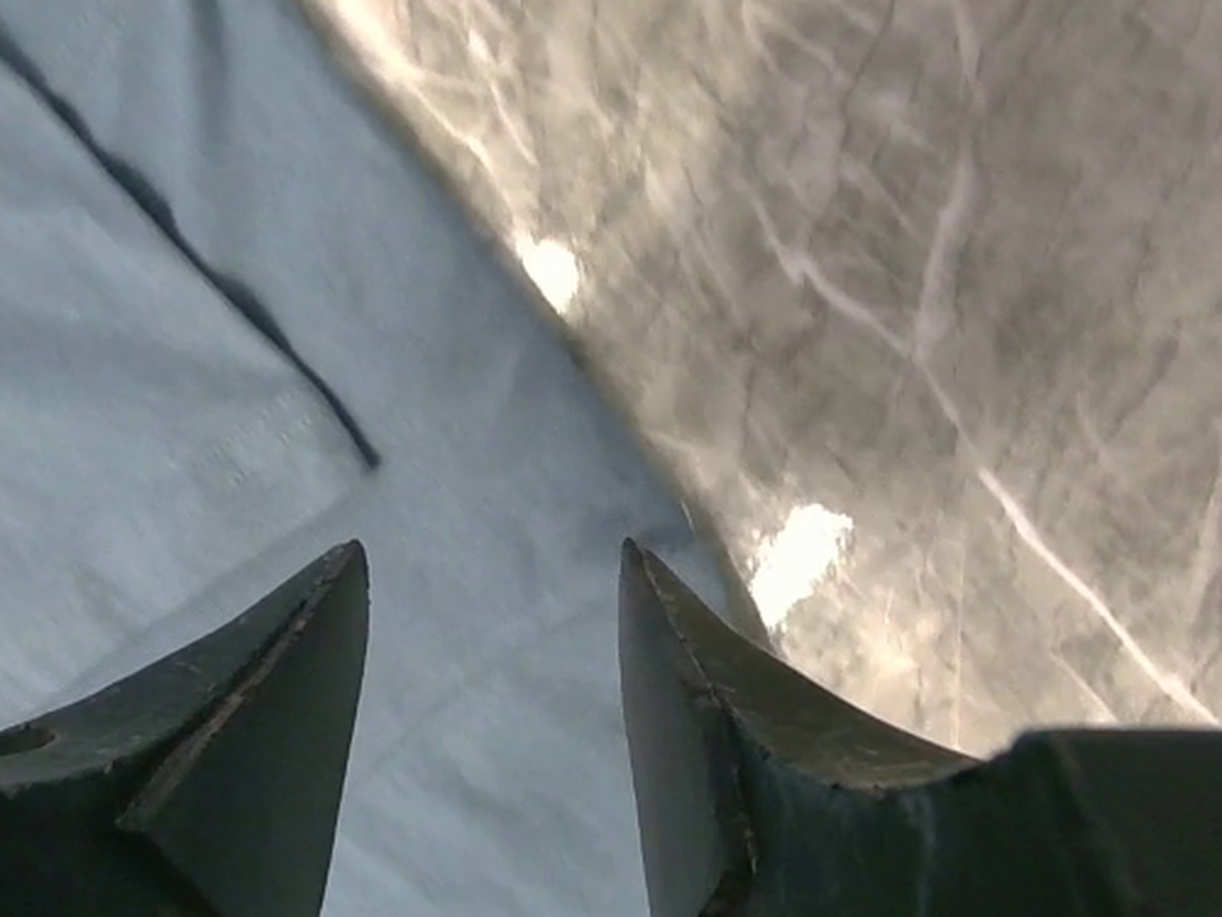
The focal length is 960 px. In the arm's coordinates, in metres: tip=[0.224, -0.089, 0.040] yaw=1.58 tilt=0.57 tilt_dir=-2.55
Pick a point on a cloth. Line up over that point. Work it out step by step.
Cloth: at (458, 446)
Where the gripper would land: (555, 488)
Offset right in the picture ≈ -0.020 m
Offset up in the picture ≈ 0.006 m
Picture right, in the arm's axes = (cos(yaw), sin(yaw)) = (cos(1.58), sin(1.58)) = (-0.009, 1.000)
Picture up, in the arm's axes = (-sin(yaw), cos(yaw)) = (-1.000, -0.009)
Move = offset right * picture right + offset up * picture up = -0.020 * (-0.009, 1.000) + 0.006 * (-1.000, -0.009) = (-0.006, -0.020) m
Goal = tip + move = (0.224, -0.089) + (-0.006, -0.020) = (0.218, -0.109) m
Length of the move = sqrt((-0.006)^2 + (-0.020)^2) = 0.021 m
Lined up already (within 0.02 m)? 0.021 >= 0.02, so no
